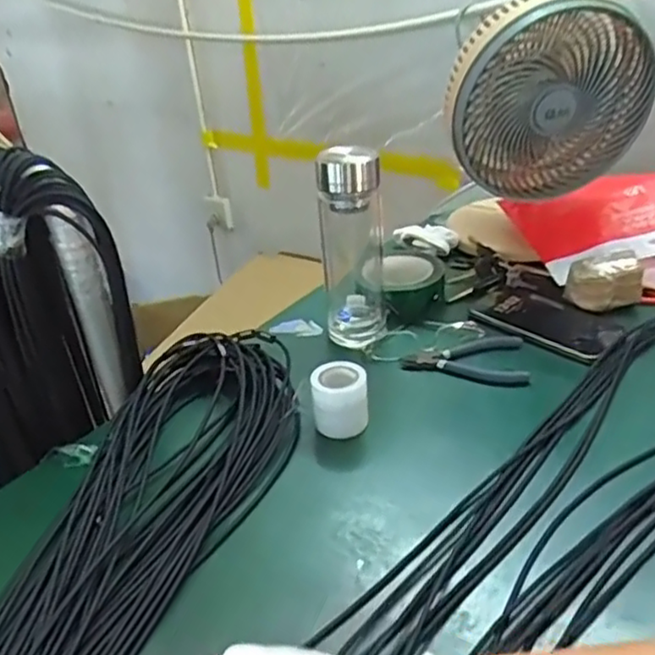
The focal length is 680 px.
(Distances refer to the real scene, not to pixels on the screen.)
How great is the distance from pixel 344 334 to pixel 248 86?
1074mm

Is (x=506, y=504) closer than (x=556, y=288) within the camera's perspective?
Yes

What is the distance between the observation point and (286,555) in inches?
20.42

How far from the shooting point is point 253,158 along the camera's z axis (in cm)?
170.0

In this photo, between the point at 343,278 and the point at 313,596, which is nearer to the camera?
the point at 313,596

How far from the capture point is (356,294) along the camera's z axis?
75.9 cm

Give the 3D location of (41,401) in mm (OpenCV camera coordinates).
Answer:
(-282, 73, 667)

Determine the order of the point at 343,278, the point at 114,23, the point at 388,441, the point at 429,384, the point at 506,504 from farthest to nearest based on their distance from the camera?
the point at 114,23 → the point at 343,278 → the point at 429,384 → the point at 388,441 → the point at 506,504

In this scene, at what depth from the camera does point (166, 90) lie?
1867 millimetres

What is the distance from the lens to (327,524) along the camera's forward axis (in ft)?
1.781

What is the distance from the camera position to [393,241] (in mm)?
932

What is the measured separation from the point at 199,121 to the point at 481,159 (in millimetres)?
1194

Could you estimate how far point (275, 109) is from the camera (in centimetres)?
160.1

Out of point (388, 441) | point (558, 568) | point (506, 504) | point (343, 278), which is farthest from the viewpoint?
point (343, 278)

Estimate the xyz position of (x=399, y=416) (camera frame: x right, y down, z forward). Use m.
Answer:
(0.067, 0.084, 0.634)

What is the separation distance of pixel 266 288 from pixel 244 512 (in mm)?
1175

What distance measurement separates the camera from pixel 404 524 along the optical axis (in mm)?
534

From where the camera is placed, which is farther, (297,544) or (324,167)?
(324,167)

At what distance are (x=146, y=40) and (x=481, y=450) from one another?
1593mm

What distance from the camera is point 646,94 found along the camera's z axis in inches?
30.45

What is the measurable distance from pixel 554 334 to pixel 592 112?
257mm

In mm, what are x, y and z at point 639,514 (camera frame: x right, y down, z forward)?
(240, 144, 520)

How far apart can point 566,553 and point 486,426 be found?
166 mm
